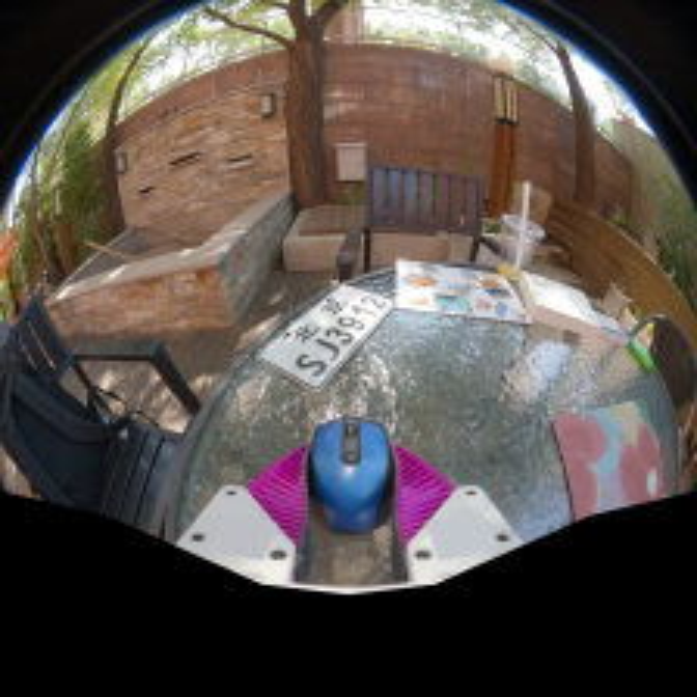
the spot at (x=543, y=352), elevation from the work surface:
0mm
